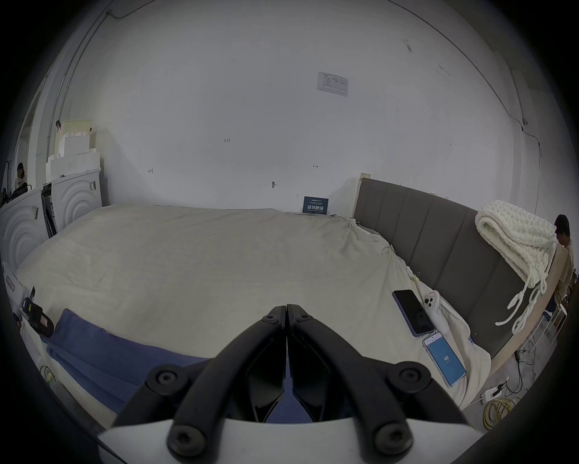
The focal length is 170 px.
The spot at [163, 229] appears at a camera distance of 66.0 cm.
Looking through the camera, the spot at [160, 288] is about 35.3 cm away.
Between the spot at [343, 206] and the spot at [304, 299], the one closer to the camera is the spot at [304, 299].
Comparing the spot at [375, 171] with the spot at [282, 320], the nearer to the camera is the spot at [282, 320].
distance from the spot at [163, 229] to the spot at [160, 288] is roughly 42.7 cm
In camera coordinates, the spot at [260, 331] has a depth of 7.3 cm.
